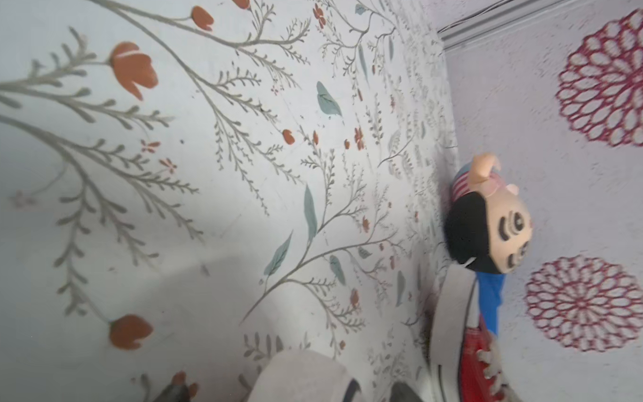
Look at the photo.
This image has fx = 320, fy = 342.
further back: the surface at (81, 200) or the surface at (242, 180)	The surface at (242, 180).
depth at the surface at (97, 187)	7.8 cm.
more distant of the surface at (279, 237) / the surface at (400, 153)	The surface at (400, 153).
